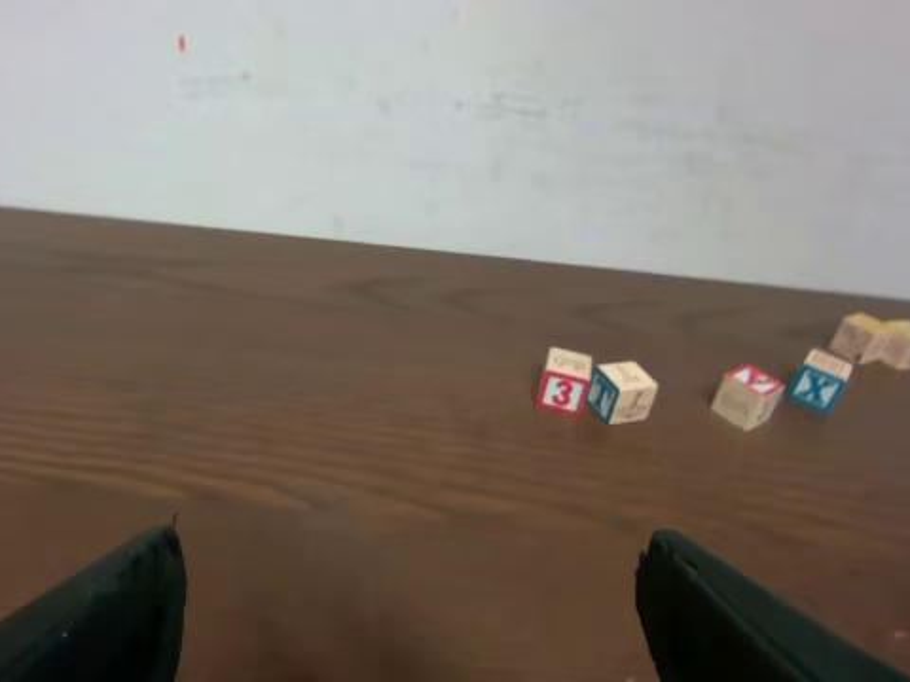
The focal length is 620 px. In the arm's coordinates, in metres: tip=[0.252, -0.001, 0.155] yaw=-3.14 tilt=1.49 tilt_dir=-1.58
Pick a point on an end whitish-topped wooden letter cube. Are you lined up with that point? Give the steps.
End whitish-topped wooden letter cube: pixel (567, 366)
Going straight down, the gripper lands: below the picture
Error right in the picture: about 0.117 m
Error up in the picture: about 0.274 m
Picture right, in the arm's axes = (cos(yaw), sin(yaw)) = (cos(-3.14), sin(-3.14)) = (-1.000, -0.002)
Picture up, in the arm's axes = (-sin(yaw), cos(yaw)) = (0.002, -1.000)
Move = error right * picture right + error up * picture up = 0.117 * (-1.000, -0.002) + 0.274 * (0.002, -1.000) = (-0.116, -0.274) m
Target = tip + move = (0.252, -0.001) + (-0.116, -0.274) = (0.136, -0.275) m
Length of the move = sqrt((-0.116)^2 + (-0.274)^2) = 0.298 m
Lined up (within 0.02 m)? 0.298 >= 0.02, so no
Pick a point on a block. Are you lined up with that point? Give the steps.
Block: pixel (622, 396)
Going straight down, the gripper lands: below the picture
Error right in the picture: about 0.150 m
Error up in the picture: about 0.255 m
Picture right, in the arm's axes = (cos(yaw), sin(yaw)) = (cos(-3.14), sin(-3.14)) = (-1.000, -0.002)
Picture up, in the arm's axes = (-sin(yaw), cos(yaw)) = (0.002, -1.000)
Move = error right * picture right + error up * picture up = 0.150 * (-1.000, -0.002) + 0.255 * (0.002, -1.000) = (-0.149, -0.255) m
Target = tip + move = (0.252, -0.001) + (-0.149, -0.255) = (0.103, -0.256) m
Length of the move = sqrt((-0.149)^2 + (-0.255)^2) = 0.295 m
Lined up (within 0.02 m)? 0.295 >= 0.02, so no
